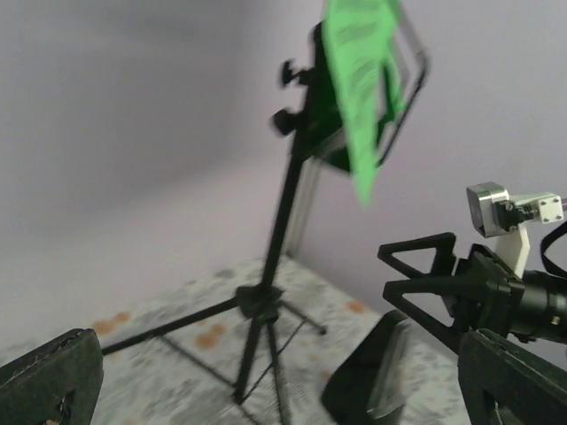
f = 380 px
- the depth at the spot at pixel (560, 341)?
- 321 mm or so.
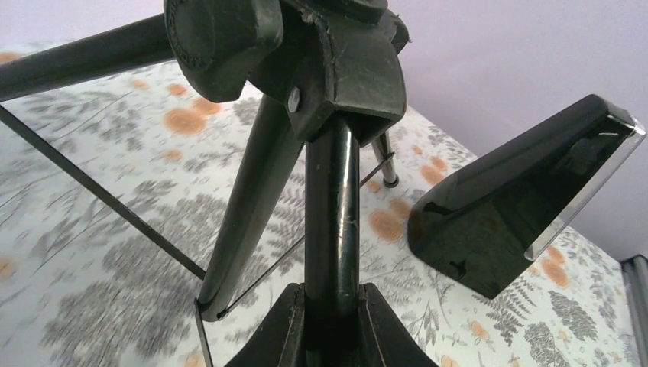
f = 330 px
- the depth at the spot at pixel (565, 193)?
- 268 mm or so.
